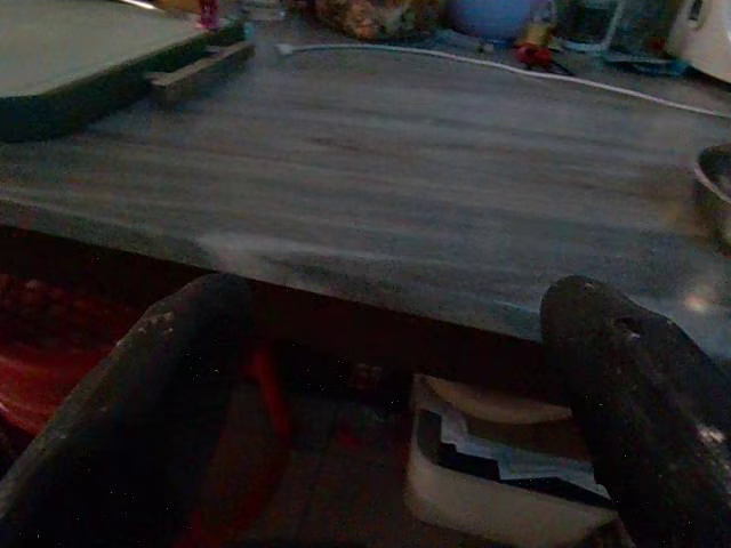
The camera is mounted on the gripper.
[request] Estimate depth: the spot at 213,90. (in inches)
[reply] Somewhere near 13 inches.
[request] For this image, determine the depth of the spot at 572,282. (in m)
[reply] I'd say 0.10 metres.
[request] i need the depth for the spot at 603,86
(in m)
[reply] Somewhere near 0.45 metres.
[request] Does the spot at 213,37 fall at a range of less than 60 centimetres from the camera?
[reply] yes
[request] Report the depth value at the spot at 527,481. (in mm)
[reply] I'd estimate 622 millimetres.
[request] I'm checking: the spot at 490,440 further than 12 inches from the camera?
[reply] yes
